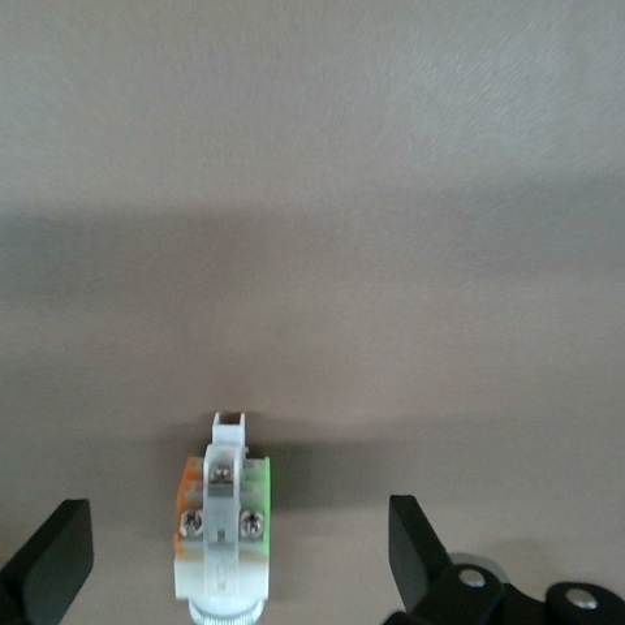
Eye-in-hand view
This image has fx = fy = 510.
<question>I need to know whether the terminal block at 223,520 is less than 2.1 cm from the hand's fingertips.</question>
<answer>yes</answer>
